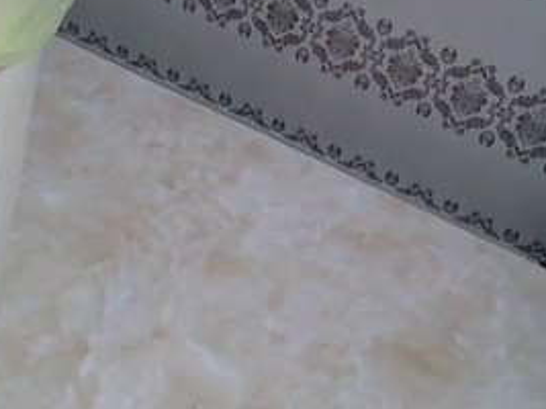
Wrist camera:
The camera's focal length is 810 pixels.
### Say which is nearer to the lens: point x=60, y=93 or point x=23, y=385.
point x=23, y=385

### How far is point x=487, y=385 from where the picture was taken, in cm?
54.5 centimeters

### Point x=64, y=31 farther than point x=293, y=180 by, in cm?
16.2 centimeters

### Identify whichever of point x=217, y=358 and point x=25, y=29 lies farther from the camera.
point x=217, y=358

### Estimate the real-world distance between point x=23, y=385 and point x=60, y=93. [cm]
29.8 centimeters

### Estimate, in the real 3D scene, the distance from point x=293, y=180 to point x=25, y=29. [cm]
37.4 centimeters

